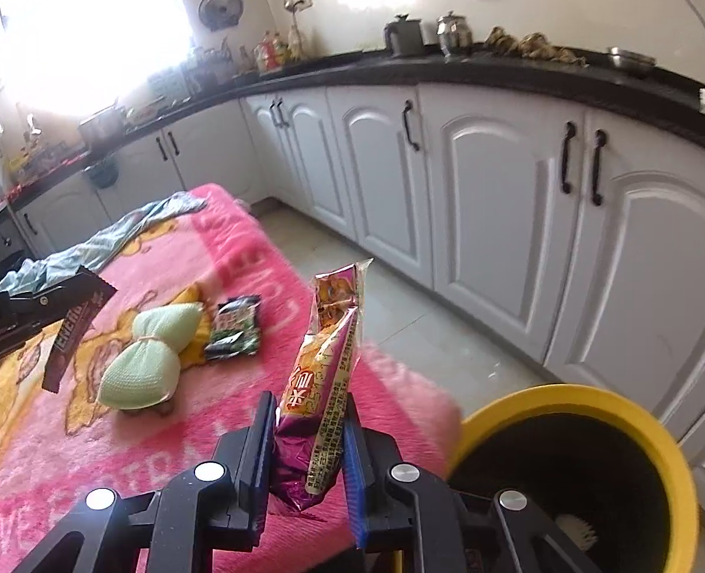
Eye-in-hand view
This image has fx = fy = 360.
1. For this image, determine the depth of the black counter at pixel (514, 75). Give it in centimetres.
About 47.9 centimetres.
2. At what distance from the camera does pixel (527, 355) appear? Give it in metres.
Roughly 0.845 metres from the viewpoint.
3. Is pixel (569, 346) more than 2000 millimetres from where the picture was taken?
no
